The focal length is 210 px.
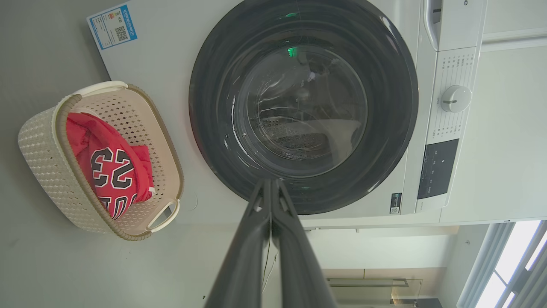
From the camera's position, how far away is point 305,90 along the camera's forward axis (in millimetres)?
483

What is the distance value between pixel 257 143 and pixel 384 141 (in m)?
0.287

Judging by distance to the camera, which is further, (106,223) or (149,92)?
(149,92)

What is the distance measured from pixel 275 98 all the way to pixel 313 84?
0.296 ft

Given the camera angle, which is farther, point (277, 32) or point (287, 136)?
point (287, 136)

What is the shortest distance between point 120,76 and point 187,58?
0.587 feet

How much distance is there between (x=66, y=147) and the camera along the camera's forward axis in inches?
11.50

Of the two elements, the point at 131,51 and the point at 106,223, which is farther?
the point at 131,51

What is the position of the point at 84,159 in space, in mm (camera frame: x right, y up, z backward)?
(-356, -17, -388)

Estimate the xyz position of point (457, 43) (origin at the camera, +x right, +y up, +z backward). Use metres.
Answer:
(0.327, 0.191, -0.364)

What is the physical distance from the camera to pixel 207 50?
40.9 centimetres

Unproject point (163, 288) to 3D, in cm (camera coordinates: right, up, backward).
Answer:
(-32.4, -40.7, -61.4)

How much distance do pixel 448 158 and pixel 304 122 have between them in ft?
1.042

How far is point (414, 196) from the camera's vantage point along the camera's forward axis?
1.621ft

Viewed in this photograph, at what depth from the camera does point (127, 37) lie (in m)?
0.450

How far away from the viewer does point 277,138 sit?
52.8 cm

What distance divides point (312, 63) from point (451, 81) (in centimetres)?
26.6

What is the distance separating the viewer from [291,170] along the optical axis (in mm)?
533

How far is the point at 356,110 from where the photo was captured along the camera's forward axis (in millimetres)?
463

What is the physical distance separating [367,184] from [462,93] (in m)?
0.250

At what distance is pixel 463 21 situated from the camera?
1.145ft
